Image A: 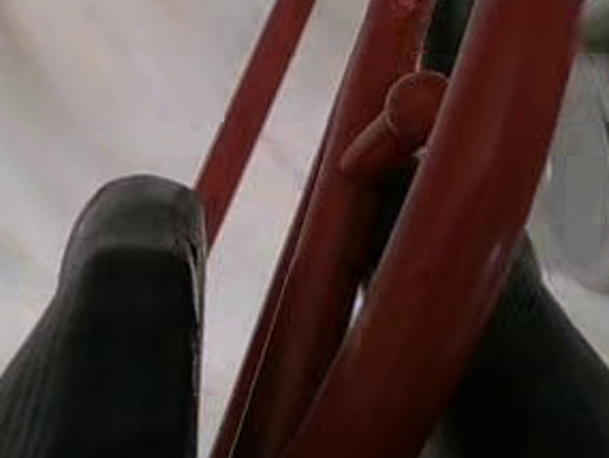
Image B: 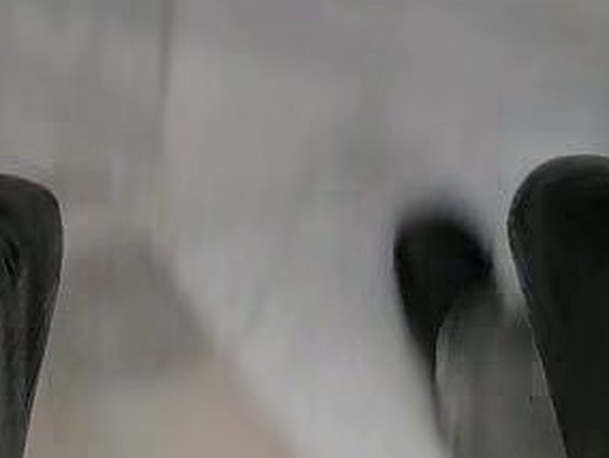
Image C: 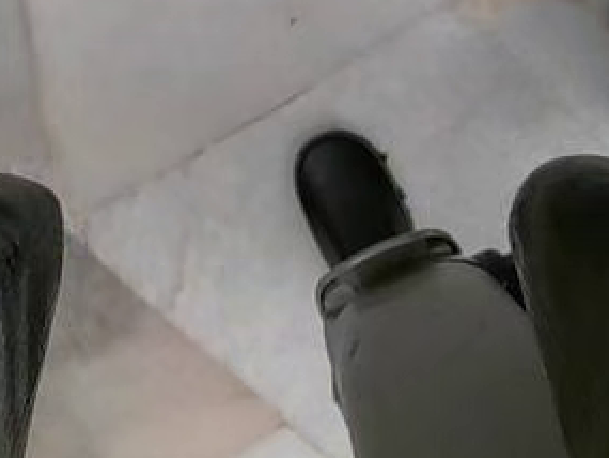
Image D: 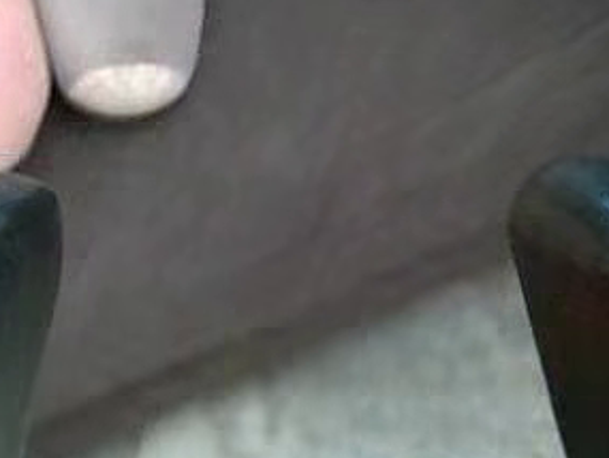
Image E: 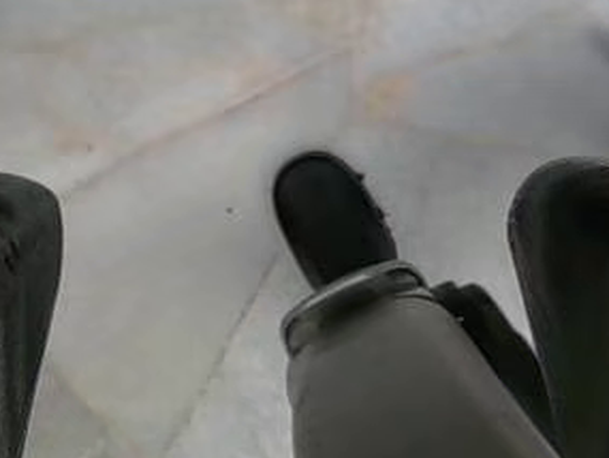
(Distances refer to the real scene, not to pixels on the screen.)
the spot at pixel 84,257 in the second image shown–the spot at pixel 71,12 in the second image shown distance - 19 centimeters
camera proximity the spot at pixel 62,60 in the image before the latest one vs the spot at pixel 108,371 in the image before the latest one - the spot at pixel 62,60 in the image before the latest one
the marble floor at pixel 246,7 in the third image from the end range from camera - 61 centimeters
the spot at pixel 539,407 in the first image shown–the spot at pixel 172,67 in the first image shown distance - 61 centimeters
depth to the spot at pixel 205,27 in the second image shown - 62 centimeters
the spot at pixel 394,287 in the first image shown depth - 6 centimeters
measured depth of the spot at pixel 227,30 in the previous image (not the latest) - 52 centimeters
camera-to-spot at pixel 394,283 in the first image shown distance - 6 centimeters
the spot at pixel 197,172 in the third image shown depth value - 65 centimeters
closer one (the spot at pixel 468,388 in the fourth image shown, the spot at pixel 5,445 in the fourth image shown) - the spot at pixel 5,445 in the fourth image shown
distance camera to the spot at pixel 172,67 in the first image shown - 64 centimeters
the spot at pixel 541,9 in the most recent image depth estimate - 62 centimeters
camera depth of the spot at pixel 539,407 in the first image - 6 centimeters
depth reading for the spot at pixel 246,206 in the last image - 66 centimeters
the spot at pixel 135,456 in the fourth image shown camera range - 88 centimeters
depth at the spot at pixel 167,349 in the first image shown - 6 centimeters
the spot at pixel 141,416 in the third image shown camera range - 71 centimeters
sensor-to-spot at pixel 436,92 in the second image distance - 62 centimeters
